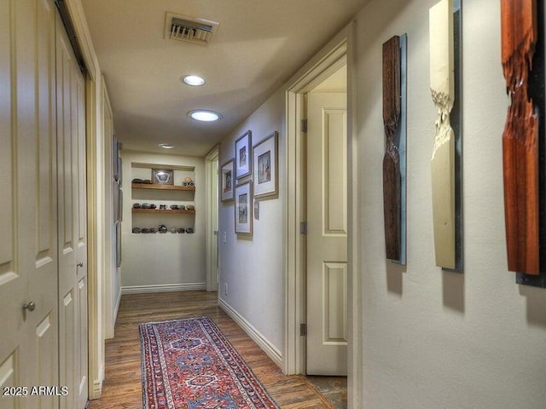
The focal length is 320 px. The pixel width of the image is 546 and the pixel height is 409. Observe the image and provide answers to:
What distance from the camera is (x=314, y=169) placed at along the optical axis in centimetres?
232

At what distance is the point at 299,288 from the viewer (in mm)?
2328

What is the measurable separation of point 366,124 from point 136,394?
2126 millimetres

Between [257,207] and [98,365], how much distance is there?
1661 millimetres

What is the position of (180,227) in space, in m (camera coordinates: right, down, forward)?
(-1.46, 0.37, 5.08)

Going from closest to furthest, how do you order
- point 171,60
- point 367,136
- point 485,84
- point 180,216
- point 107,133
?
point 485,84 → point 367,136 → point 171,60 → point 107,133 → point 180,216

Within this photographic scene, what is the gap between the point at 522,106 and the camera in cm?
85

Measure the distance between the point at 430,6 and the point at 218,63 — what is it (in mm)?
1286

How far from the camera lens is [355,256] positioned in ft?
5.23

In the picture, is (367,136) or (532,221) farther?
(367,136)

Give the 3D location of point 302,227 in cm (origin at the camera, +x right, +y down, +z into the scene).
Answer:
(21, 17, 233)

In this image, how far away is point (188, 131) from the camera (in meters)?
3.67

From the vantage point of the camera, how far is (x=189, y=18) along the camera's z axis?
1.61m

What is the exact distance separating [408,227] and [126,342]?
273 centimetres

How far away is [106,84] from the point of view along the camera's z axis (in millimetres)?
2363

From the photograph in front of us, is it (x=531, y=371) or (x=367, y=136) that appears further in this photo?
(x=367, y=136)

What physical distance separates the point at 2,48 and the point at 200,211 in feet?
14.5

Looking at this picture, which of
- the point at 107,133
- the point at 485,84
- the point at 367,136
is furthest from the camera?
the point at 107,133

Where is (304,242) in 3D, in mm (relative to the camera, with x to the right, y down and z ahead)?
(227, 276, 2340)

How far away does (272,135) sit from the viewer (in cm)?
258

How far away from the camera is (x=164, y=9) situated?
5.03 ft

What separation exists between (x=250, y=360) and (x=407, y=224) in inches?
73.4
